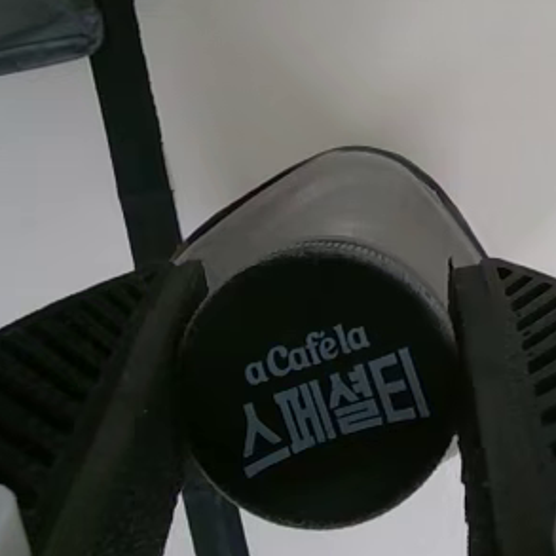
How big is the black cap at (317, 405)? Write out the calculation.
Physical size ≈ 3.9 cm
Edge pixels: (317, 243), (317, 526)
Size in the image = 526 − 243 = 283 px
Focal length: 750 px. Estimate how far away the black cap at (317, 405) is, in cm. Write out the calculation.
Distance = focal length × physical size ÷ size in the image = 750 × 3.9 ÷ 283 = 10.3 cm
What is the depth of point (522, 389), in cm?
8.5
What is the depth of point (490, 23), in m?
0.269
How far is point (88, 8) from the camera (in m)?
0.251
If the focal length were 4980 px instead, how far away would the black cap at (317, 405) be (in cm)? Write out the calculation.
Distance = focal length × physical size ÷ size in the image = 4980 × 3.9 ÷ 283 = 68.6 cm
